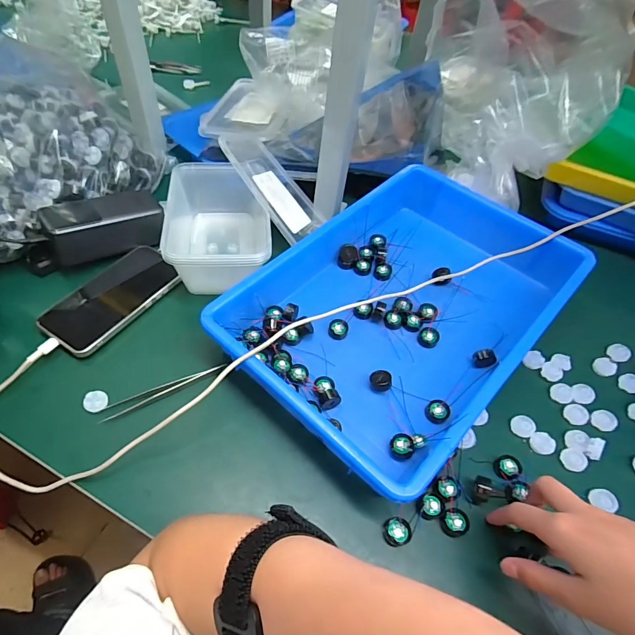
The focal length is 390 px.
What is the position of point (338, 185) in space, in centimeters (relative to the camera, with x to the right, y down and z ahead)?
(2.5, -16.2, 50.5)

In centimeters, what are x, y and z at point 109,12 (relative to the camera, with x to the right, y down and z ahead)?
(-25.3, -36.3, 48.4)

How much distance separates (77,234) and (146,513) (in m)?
0.315

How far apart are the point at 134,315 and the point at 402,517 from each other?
1.108ft

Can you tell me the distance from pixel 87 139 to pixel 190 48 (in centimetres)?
61.1

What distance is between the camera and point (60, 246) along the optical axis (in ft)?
1.360

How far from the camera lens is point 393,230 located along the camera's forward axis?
1.747ft

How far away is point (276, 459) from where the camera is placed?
0.338 metres

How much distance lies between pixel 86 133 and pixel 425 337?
0.479 m

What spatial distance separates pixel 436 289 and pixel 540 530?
27.6cm

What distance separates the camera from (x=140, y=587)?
0.191 meters

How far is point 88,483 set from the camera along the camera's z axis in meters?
0.304

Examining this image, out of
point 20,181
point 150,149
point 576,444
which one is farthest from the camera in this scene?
point 150,149

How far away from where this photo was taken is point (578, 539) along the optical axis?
0.236m

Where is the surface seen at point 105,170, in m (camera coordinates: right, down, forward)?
(-0.269, -0.182, 0.488)

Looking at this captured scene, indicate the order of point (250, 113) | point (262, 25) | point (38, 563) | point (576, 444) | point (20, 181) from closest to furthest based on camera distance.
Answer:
point (576, 444)
point (20, 181)
point (250, 113)
point (262, 25)
point (38, 563)

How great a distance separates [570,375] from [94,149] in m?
0.616

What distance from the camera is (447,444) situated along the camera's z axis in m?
0.299

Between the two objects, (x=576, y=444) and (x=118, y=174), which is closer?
(x=576, y=444)

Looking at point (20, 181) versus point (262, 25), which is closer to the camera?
point (20, 181)

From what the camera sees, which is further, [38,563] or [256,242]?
[38,563]

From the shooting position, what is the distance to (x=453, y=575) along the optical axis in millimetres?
305

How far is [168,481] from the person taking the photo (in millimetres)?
314
